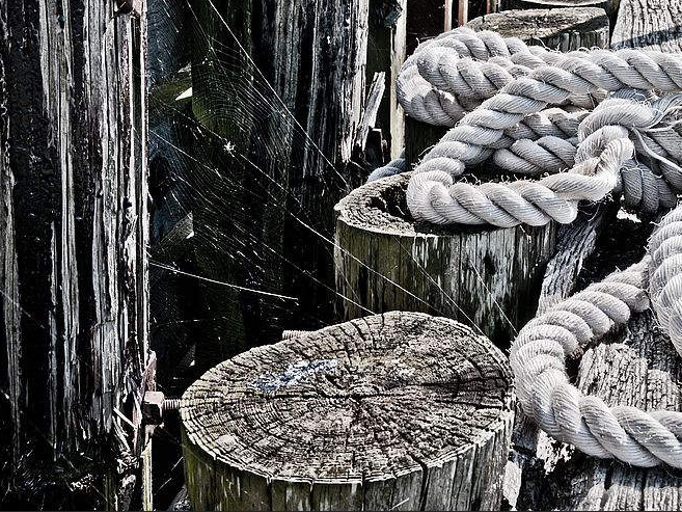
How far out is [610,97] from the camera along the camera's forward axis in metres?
2.64

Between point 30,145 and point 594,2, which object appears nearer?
point 30,145

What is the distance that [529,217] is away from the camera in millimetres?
2200

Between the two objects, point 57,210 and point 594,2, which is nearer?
point 57,210

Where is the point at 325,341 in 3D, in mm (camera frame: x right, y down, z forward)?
(-25, 135, 1741)

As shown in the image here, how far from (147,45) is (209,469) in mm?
1610

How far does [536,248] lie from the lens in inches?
89.6

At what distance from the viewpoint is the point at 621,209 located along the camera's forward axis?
8.84ft

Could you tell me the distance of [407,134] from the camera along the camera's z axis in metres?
3.05

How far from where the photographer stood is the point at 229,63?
114 inches

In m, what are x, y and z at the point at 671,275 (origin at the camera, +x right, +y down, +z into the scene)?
(0.63, 0.04, 2.08)

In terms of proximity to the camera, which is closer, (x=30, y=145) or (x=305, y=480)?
(x=305, y=480)

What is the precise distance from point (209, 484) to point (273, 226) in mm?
1568

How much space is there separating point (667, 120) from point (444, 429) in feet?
4.32

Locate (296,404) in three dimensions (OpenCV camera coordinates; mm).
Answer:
(-64, 214, 1579)

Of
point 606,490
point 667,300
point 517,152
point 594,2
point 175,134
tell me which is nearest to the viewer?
point 606,490

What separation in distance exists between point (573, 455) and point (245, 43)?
1523mm

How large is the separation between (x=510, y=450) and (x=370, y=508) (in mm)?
435

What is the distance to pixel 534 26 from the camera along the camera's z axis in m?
3.54

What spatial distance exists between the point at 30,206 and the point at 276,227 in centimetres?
130

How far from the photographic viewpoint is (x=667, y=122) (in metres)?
2.56

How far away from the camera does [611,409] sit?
1743 millimetres

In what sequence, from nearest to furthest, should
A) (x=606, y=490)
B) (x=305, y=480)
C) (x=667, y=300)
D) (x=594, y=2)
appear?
(x=305, y=480), (x=606, y=490), (x=667, y=300), (x=594, y=2)
